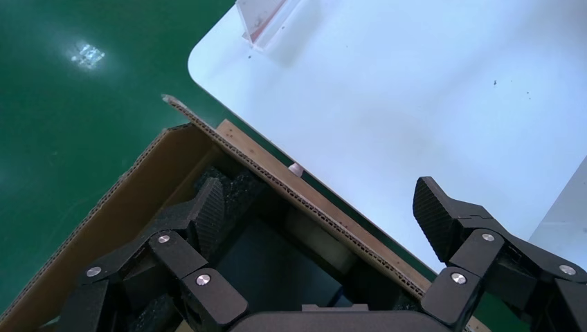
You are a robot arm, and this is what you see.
1. Calculate the distance from the point at (88, 66) to the point at (21, 187).
a. 0.527 meters
b. 0.313 meters
c. 0.186 meters
d. 0.110 meters
b
2. If I'm looking through this camera, how far away is the point at (44, 79)?
a. 1.003 meters
b. 0.687 meters
b
3. Now find how far the point at (117, 65) is from the point at (127, 107).
a. 1.038 meters
b. 0.482 meters
c. 0.224 meters
d. 0.104 meters
d
4. More than 0.3 meters between the camera and the point at (93, 174)?
a. No
b. Yes
b
5. What's the depth of the point at (88, 66) in this frame?
a. 0.693 meters
b. 1.158 meters
a
6. What's the z-distance of the point at (117, 65) from the camera?
a. 1.131 meters
b. 0.695 meters
b
